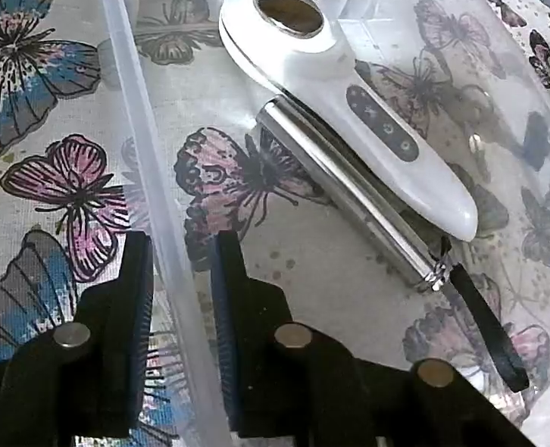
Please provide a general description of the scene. The photo shows a surface covered with a butterfly pattern, part of which is seen through a translucent plastic item with a pale rim. A white handheld object and other small items rest toward the upper right. Black gripper fingers extend into the view from the bottom edge.
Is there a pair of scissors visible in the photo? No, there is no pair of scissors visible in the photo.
How far away from the viewer does pixel (202, 272) sit? Measure in cm. Digits only. 16.5
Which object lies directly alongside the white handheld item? A shiny metal cylinder lies directly alongside the white handheld item.
